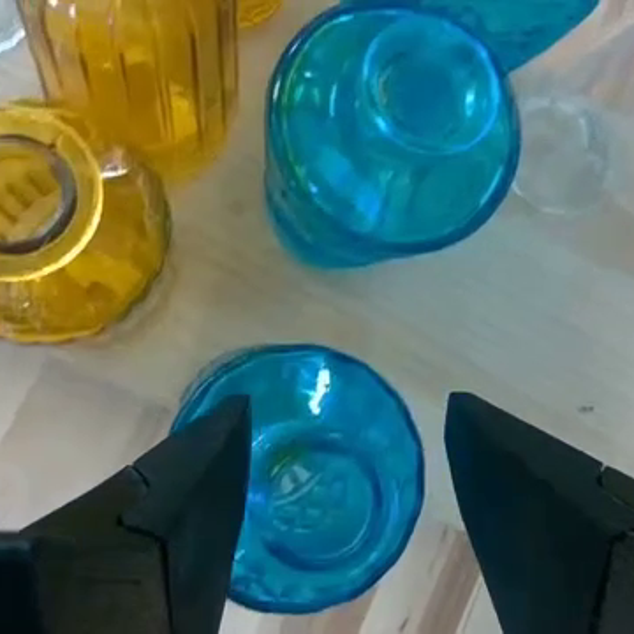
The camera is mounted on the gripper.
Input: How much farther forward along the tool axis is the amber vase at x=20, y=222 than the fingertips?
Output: roughly 0.018 m
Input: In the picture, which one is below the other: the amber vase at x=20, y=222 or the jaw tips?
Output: the jaw tips
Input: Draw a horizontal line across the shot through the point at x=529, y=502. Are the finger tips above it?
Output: yes
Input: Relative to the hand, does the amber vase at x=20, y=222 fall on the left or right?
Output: left
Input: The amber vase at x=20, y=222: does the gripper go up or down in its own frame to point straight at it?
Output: up
